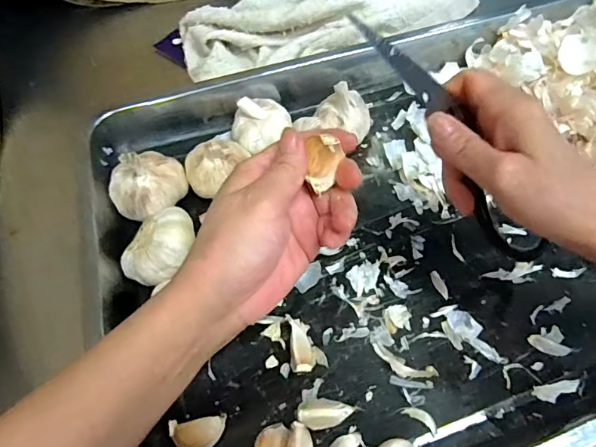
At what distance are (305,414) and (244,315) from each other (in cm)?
9.8

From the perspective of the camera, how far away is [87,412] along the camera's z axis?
247mm

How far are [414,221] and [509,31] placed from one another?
242 millimetres

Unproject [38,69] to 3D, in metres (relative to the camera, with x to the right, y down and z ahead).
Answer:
(-0.289, -0.175, 0.546)

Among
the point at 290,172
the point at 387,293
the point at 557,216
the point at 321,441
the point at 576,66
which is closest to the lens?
the point at 557,216

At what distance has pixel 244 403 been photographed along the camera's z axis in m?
0.341

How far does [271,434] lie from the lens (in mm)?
314

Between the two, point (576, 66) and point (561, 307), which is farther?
point (576, 66)

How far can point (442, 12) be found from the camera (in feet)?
1.699

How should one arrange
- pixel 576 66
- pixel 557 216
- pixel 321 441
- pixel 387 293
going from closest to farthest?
pixel 557 216 → pixel 321 441 → pixel 387 293 → pixel 576 66

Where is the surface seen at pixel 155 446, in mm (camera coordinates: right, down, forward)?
(-90, 144, 318)

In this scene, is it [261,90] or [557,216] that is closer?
[557,216]

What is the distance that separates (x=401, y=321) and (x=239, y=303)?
0.157m

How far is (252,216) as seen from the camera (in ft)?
0.802

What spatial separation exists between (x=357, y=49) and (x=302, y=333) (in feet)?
1.051

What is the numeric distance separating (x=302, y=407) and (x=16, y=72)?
0.471 meters

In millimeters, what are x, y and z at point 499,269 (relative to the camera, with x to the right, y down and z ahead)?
(166, 38, 368)

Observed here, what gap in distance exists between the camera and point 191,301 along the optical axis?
244 mm

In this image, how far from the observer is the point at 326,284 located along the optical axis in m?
0.379

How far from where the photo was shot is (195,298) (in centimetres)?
24.3

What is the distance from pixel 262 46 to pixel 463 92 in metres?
0.295

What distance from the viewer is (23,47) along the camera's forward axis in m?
0.537

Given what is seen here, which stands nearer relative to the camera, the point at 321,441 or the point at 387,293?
the point at 321,441
